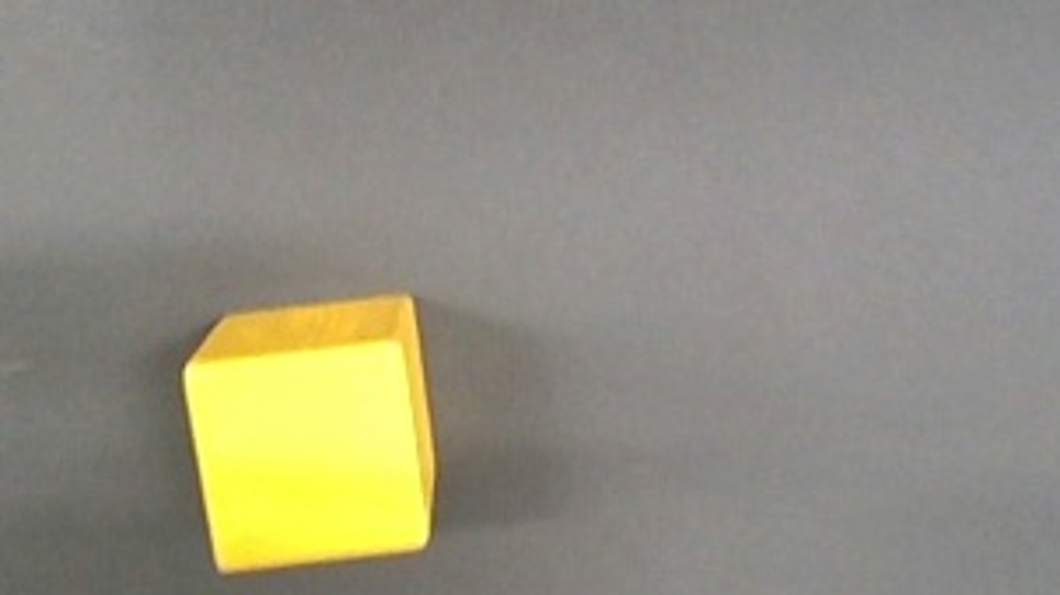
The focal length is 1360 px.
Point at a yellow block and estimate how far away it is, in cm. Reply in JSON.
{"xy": [313, 425], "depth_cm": 30.2}
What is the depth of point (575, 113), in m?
0.339
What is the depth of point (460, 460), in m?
0.355
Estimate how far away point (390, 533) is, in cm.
30.8
